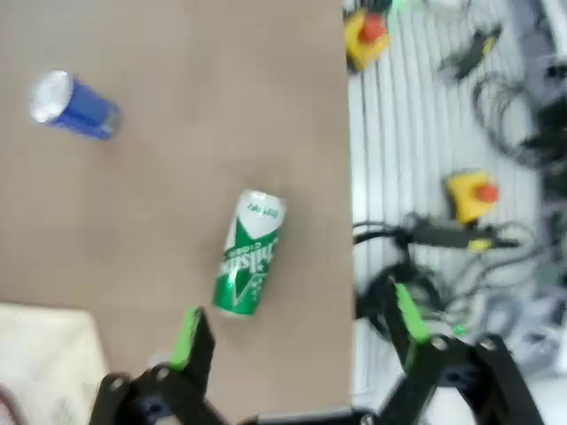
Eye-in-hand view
less depth (the surface at (415, 49) vs the surface at (319, 47)) ... the surface at (319, 47)
the surface at (320, 177) distance from the table located at (177, 178) ... 17 cm
estimated depth of the surface at (217, 42) ... 35 cm
